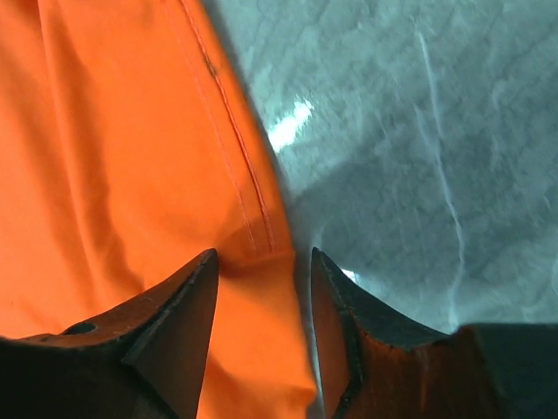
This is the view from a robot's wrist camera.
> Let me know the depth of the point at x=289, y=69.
around 5.3 inches
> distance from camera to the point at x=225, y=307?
around 6.8 inches
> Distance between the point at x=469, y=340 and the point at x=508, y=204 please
around 4.2 inches
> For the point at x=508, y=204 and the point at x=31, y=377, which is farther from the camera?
the point at x=508, y=204
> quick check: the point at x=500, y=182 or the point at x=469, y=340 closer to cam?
the point at x=469, y=340
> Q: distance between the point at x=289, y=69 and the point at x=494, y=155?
around 2.9 inches
